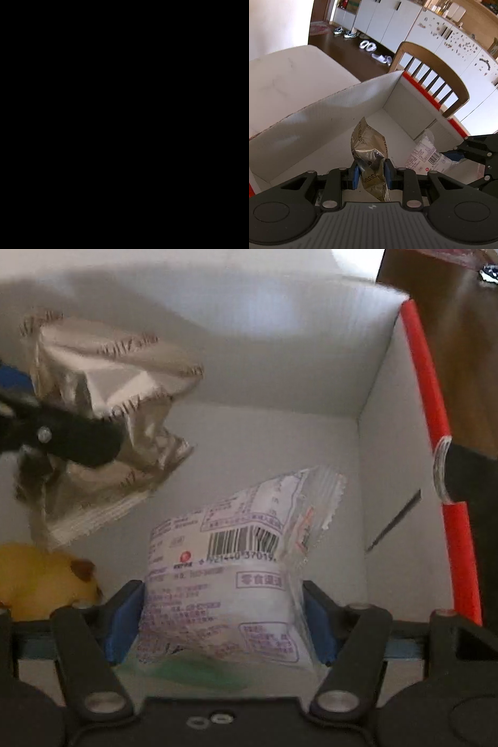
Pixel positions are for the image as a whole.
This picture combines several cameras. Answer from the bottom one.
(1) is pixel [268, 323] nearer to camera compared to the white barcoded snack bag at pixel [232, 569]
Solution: no
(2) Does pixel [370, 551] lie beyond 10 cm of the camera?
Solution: yes
